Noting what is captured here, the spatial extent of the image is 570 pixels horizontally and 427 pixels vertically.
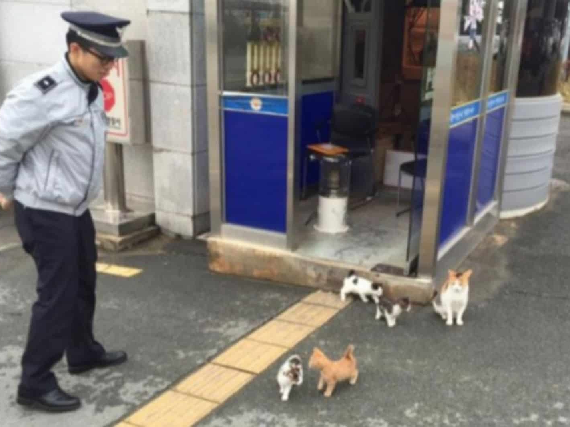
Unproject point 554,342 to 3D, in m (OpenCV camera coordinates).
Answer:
(1.70, 0.82, 4.28)

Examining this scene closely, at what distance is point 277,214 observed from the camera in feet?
16.9

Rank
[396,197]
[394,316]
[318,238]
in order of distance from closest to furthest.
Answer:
1. [394,316]
2. [318,238]
3. [396,197]

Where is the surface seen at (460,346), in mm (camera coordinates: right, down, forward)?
(1094, 832, 4211)

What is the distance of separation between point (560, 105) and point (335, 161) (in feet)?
9.24

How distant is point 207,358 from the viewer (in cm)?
408

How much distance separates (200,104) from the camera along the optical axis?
5853mm

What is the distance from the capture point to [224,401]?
11.9 ft

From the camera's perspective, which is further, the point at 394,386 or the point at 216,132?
the point at 216,132

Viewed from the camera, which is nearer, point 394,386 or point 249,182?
point 394,386

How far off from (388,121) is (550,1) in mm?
2000

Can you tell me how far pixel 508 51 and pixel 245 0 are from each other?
2.47m

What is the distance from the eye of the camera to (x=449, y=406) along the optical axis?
3.57m

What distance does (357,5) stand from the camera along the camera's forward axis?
22.5 ft

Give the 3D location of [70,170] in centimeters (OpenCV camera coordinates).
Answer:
(-107, -22, 337)

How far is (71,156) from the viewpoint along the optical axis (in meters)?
3.36

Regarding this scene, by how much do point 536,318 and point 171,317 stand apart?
250 centimetres

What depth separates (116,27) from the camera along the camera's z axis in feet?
10.9

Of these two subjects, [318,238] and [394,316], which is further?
[318,238]

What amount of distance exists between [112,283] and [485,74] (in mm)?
3343

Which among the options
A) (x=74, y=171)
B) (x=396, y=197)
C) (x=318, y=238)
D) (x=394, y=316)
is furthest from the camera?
(x=396, y=197)

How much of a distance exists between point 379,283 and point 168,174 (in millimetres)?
2325

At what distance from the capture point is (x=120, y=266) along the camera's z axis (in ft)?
18.5
